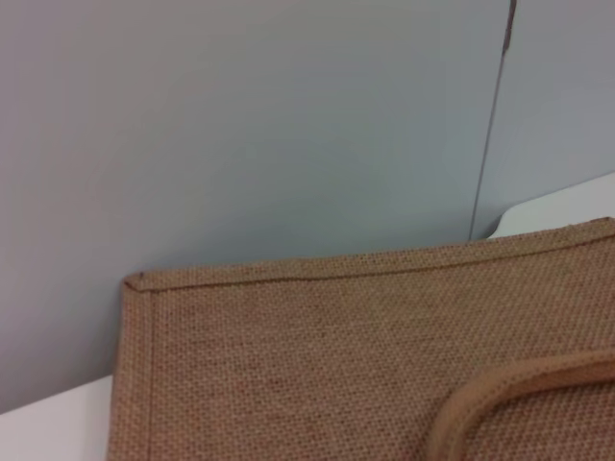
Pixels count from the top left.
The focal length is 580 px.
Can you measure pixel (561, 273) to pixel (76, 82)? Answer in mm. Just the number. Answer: 251
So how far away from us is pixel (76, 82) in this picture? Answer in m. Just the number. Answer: 0.242
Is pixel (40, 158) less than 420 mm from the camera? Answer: Yes.
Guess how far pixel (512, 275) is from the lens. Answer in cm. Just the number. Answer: 30.5
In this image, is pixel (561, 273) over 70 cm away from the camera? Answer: No.
